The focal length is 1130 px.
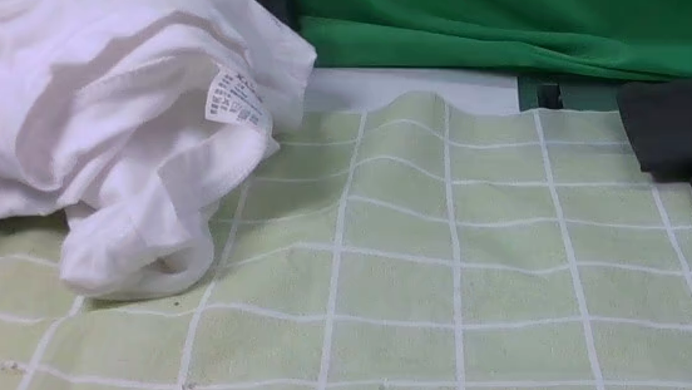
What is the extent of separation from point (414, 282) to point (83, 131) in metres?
0.120

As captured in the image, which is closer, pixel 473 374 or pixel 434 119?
pixel 473 374

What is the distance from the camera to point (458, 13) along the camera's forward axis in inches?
22.75

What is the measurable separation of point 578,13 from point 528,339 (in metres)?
0.257

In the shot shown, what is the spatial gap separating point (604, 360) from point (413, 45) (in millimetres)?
259

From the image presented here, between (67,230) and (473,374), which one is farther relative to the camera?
(67,230)

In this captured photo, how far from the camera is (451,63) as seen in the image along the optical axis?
0.579m

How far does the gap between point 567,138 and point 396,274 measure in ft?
0.459

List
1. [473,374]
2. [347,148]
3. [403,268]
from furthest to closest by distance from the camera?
[347,148] > [403,268] > [473,374]

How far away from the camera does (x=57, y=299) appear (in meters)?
0.381

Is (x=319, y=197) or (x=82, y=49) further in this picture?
(x=319, y=197)

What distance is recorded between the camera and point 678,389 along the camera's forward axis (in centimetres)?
34.2

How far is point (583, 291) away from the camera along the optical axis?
392 mm

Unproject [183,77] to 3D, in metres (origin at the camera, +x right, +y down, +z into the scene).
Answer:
(-0.052, -0.038, 0.391)

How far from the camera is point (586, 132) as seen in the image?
51.3cm

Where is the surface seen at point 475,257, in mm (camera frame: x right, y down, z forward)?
(47, 23, 415)

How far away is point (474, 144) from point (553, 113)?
5.1cm

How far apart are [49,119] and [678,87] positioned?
283 mm

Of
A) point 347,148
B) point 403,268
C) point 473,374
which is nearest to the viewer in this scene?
point 473,374

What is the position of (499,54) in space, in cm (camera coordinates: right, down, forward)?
(7.7, -7.1, 57.2)

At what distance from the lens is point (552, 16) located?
574mm

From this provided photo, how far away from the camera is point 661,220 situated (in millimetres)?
439

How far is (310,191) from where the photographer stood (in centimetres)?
45.8
